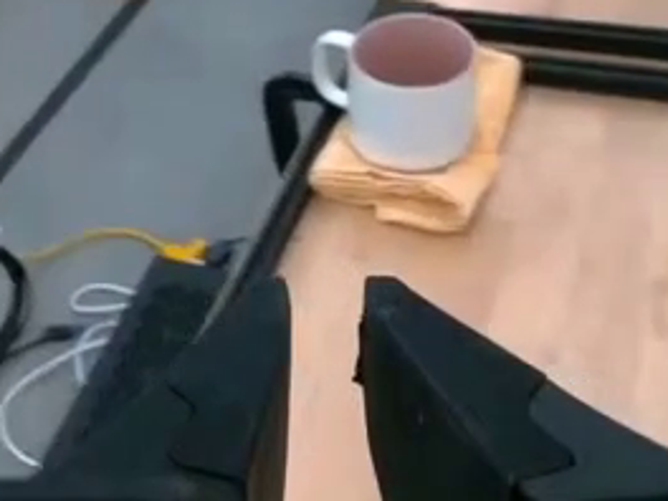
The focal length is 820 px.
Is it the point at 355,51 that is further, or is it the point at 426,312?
the point at 355,51

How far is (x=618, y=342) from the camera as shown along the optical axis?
556mm

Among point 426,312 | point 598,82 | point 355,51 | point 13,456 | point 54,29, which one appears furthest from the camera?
point 54,29

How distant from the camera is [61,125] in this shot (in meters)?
2.099

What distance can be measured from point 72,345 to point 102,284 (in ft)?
0.509

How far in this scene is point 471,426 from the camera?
2.74 inches

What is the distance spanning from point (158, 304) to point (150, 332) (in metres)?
0.037

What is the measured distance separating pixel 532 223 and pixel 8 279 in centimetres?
138.2

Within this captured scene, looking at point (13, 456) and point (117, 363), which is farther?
point (13, 456)

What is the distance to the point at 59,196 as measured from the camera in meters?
1.927

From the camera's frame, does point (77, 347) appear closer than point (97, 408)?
No

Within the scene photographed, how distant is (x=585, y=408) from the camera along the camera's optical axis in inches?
2.87

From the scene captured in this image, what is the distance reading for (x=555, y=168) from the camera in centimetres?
65.9

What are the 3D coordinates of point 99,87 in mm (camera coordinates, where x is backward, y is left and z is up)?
(-2186, 647, 450)

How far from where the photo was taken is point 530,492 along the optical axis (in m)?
0.061

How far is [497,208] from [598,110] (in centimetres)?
13.8

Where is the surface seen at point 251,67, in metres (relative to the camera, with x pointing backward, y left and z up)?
(-2.166, 0.223, 0.494)

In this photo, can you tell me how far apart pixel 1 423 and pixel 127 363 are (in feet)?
2.574

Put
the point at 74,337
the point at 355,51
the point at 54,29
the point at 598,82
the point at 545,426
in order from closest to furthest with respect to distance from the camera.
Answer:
the point at 545,426 < the point at 355,51 < the point at 598,82 < the point at 74,337 < the point at 54,29

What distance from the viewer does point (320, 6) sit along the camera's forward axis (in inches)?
91.14

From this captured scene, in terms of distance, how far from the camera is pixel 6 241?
6.084ft

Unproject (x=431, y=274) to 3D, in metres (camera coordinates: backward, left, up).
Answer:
(-0.604, -0.068, -0.016)

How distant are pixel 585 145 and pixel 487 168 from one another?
8.9 cm
